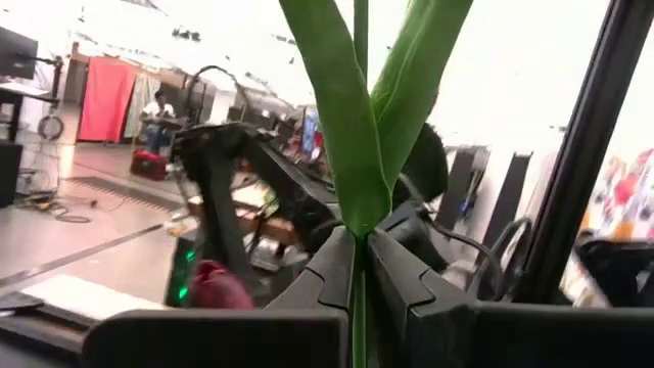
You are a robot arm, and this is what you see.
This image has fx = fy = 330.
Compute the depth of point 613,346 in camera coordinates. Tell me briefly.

The depth is 0.04 m.

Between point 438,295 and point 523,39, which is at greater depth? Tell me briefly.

Point 523,39 is further.

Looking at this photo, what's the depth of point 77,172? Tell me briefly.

Depth: 4.28 m.

